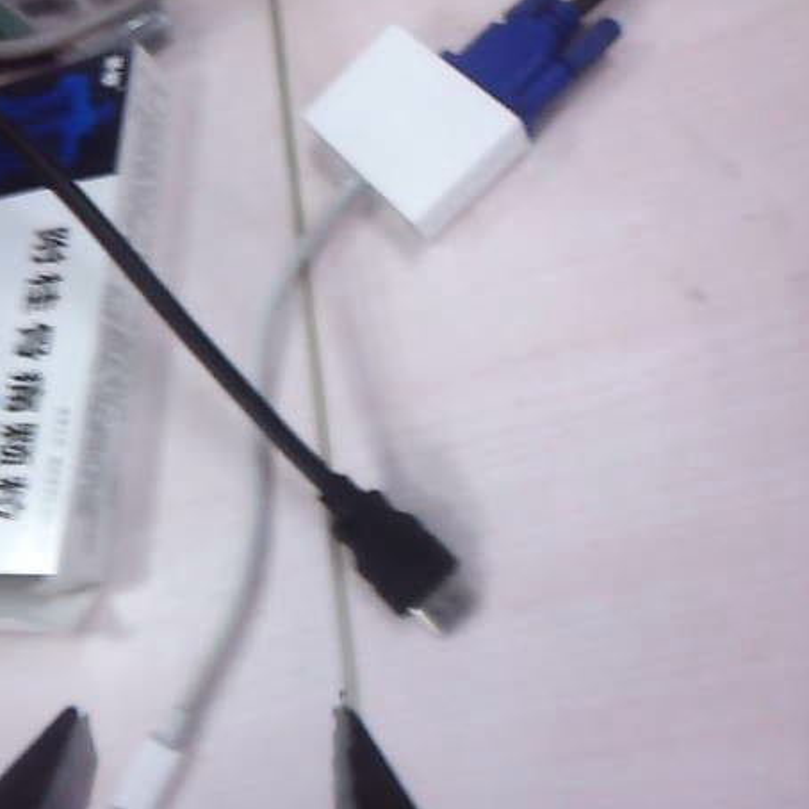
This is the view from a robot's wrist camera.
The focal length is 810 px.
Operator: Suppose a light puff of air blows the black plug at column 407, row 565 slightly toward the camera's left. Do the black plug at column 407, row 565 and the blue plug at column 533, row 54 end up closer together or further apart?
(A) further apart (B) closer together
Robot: A
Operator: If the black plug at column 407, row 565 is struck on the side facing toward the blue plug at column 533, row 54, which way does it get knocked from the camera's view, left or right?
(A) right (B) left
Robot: B
